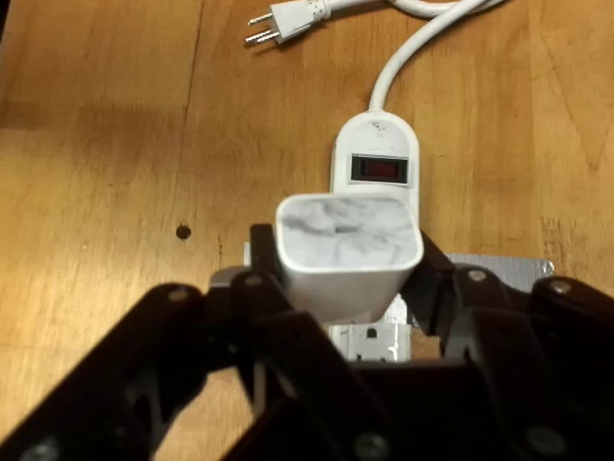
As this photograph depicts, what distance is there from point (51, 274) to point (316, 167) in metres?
0.184

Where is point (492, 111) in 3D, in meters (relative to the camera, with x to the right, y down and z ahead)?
(0.122, -0.079, 0.323)

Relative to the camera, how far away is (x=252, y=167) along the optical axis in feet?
1.013

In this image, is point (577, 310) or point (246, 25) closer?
point (577, 310)

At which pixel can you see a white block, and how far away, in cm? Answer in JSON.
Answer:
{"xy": [347, 233], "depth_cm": 14.4}

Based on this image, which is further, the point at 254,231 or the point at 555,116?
the point at 555,116

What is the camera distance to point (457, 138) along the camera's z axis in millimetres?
318

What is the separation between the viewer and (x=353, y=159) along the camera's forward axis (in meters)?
0.277

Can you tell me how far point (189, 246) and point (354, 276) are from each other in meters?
0.178

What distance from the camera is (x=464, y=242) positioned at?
11.88 inches

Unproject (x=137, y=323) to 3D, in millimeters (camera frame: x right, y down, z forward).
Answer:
(-38, 21, 101)

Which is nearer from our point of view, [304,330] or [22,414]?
[304,330]

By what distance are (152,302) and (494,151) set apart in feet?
0.885

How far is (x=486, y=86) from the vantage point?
327mm

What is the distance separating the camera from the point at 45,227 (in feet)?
0.965

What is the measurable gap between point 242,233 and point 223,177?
0.132ft

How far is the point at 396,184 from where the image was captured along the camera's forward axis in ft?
0.902

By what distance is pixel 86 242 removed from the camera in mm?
293
